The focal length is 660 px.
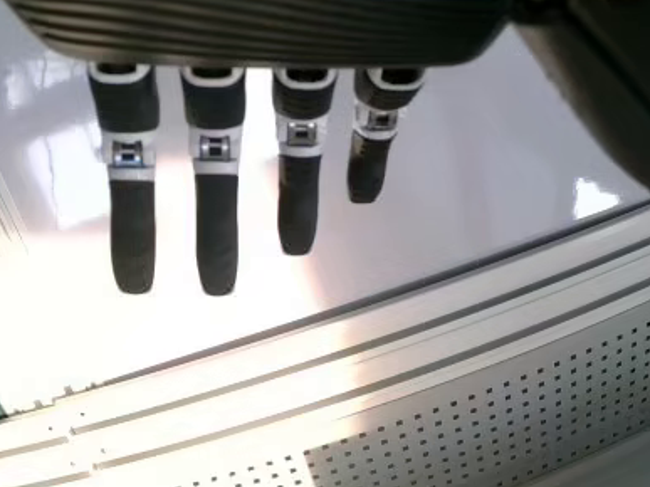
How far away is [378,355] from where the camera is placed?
0.653 meters

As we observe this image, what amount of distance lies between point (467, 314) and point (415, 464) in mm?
208

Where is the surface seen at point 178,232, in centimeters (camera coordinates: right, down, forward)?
(-12.8, -0.9, 56.9)

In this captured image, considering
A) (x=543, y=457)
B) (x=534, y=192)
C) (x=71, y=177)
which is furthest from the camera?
(x=543, y=457)

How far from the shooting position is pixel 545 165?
0.616 m

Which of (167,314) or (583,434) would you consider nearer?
(167,314)

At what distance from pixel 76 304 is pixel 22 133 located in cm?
16.9

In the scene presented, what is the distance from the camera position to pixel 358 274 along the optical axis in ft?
2.049

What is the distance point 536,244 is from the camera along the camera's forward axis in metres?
0.656

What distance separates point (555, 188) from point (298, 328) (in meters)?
0.287

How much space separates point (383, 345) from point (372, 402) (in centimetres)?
6.5

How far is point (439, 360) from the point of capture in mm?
671

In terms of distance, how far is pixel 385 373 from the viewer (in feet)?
2.176

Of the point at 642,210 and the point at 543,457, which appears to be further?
the point at 543,457

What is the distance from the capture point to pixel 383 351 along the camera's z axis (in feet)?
2.134

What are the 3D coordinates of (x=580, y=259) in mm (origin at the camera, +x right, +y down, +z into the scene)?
(268, 19, 665)

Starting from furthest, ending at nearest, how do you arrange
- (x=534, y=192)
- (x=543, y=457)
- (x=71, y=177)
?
(x=543, y=457) → (x=534, y=192) → (x=71, y=177)

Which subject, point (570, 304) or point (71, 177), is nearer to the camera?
point (71, 177)

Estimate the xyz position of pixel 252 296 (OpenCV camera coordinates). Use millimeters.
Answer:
(-67, 50, 612)

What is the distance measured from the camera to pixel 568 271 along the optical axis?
26.31 inches

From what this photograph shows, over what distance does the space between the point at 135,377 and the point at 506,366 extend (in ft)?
1.279

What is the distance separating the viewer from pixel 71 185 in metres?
0.527

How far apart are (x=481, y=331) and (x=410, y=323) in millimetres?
79
